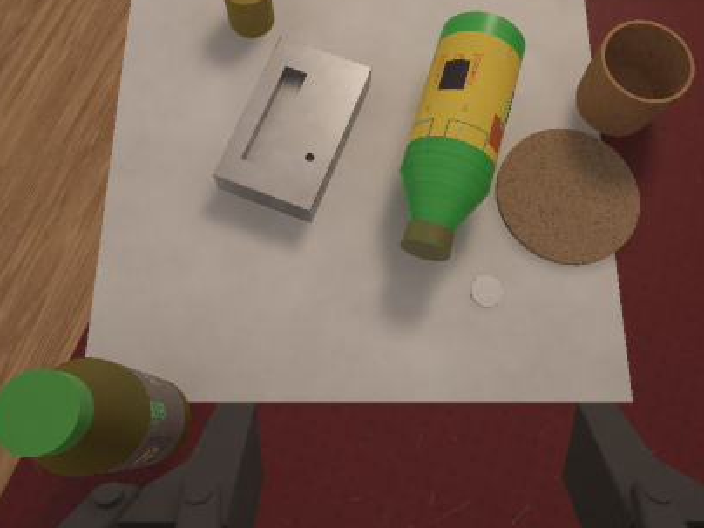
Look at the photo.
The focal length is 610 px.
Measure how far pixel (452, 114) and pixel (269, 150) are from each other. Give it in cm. 12cm
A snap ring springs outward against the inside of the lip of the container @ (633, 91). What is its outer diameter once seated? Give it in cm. 5cm
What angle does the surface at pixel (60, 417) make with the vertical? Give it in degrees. 90 deg
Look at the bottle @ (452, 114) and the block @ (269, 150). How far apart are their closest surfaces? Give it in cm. 4cm
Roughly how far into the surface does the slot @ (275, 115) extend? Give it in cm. 1cm
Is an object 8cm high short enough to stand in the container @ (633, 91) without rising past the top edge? no
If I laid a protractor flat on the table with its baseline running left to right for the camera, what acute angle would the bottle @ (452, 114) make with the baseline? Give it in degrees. 73 deg
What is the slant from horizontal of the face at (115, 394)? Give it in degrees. 68 deg
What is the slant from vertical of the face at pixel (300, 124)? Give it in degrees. 90 deg
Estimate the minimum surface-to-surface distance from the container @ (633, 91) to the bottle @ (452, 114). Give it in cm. 4cm
